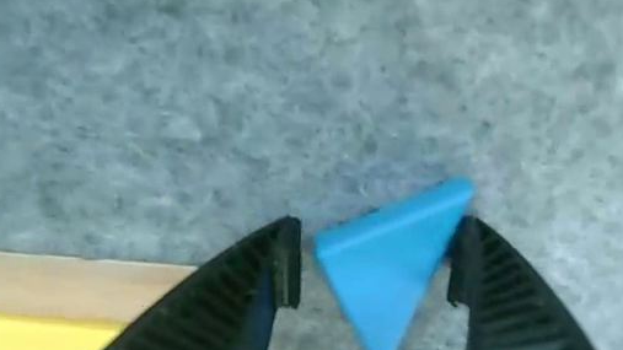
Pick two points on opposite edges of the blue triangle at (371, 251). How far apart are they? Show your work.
True size ≈ 2.3 cm
Edges: (329, 231), (429, 280)
Size in the image = √((429 - 329)² + (280 - 231)²) = 111 px
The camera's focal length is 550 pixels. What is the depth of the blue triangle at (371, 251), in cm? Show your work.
Depth = focal length · true size / size in the image = 550 · 2.3 / 111 = 11.4 cm
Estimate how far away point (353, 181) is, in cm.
11.5
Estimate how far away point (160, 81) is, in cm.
11.2
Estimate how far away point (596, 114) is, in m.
0.109
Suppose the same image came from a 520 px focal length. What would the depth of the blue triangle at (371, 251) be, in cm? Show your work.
Depth = focal length · true size / size in the image = 520 · 2.3 / 111 = 10.8 cm
